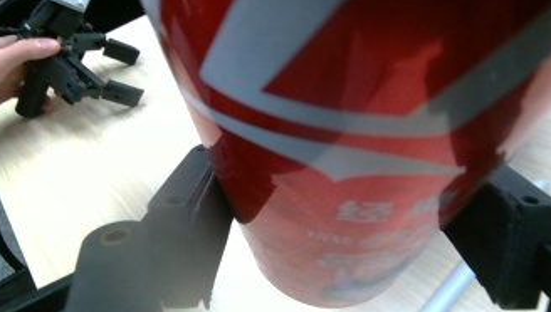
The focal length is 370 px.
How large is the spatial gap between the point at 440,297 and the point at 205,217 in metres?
0.220

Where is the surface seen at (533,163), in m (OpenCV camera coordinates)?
(0.217, 0.006, 0.291)

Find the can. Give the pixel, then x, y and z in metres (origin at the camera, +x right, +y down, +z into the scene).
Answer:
(367,108), at (0.010, -0.005, 0.039)

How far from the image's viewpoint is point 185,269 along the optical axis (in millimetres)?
73

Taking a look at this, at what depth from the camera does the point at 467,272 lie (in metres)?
0.245

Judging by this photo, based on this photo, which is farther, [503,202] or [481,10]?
[503,202]

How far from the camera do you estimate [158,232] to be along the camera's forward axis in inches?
2.81

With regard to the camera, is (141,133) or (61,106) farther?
(61,106)

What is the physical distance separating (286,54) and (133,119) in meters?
0.422

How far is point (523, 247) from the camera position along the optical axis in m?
0.070

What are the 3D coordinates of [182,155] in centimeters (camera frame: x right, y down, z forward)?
(-9.2, -0.1, 37.3)

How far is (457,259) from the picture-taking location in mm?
253

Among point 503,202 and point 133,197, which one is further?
point 133,197

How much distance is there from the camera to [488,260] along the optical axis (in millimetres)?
78

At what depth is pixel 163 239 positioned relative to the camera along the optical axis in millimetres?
72

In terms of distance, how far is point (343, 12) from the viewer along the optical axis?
0.031 m

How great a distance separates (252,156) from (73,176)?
15.06 inches

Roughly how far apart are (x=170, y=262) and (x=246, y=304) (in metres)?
0.207
